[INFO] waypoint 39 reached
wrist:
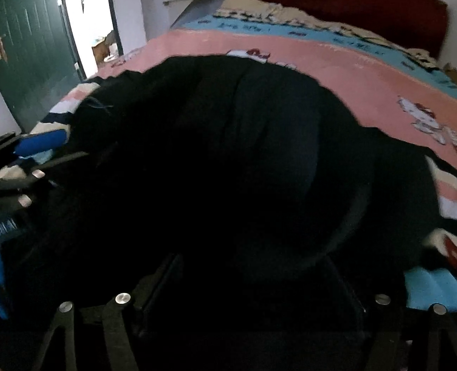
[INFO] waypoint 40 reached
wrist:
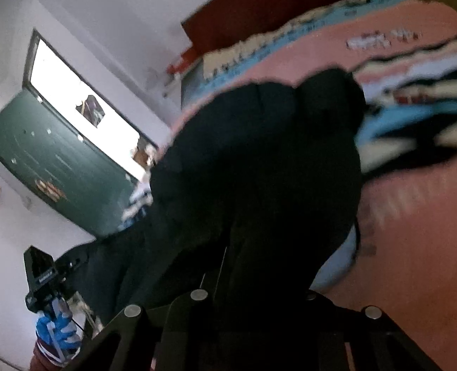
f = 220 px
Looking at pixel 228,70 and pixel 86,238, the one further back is pixel 86,238.
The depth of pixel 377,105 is 0.256m.
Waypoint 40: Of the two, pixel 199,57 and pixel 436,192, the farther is pixel 199,57.
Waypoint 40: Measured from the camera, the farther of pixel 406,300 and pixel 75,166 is pixel 75,166.
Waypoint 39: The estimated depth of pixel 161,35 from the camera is 0.793m.
